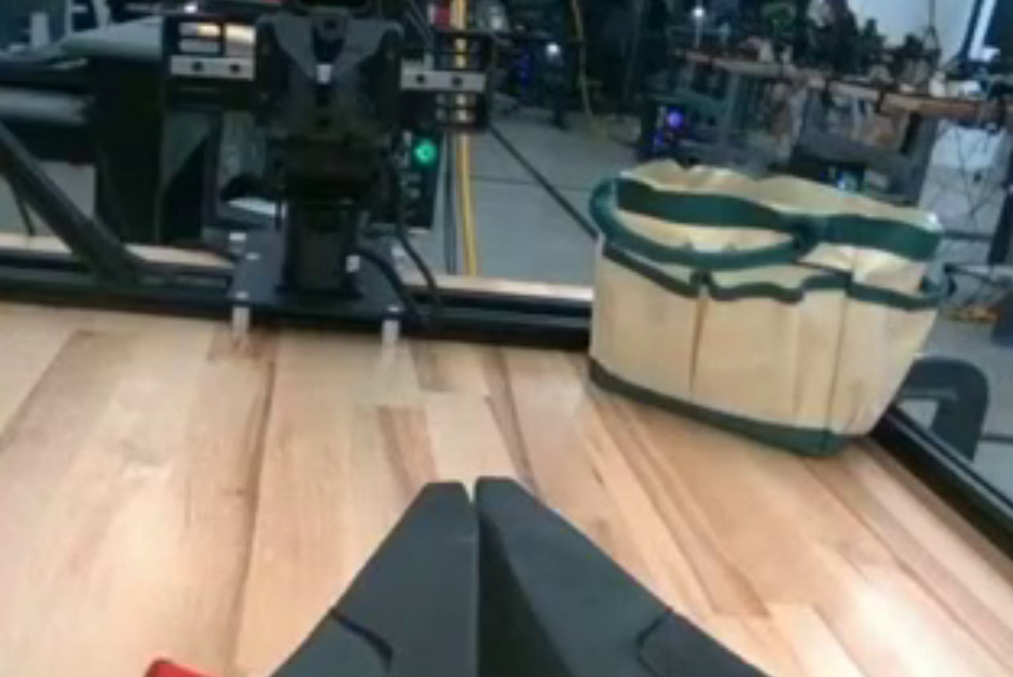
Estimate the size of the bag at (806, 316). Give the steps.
True size ≈ 19.7 cm
Opposite edges: (595, 261), (921, 347)
Size in pixels = √((921 − 595)² + (347 − 261)²) = 337 px
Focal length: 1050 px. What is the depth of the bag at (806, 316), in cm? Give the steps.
Depth = focal length × true size / size in pixels = 1050 × 19.7 / 337 = 61.4 cm
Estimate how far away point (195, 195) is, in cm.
143.8
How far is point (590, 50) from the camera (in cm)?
593.5
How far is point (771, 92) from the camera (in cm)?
568.7
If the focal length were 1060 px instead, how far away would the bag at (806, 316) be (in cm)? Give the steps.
Depth = focal length × true size / size in pixels = 1060 × 19.7 / 337 = 62.0 cm
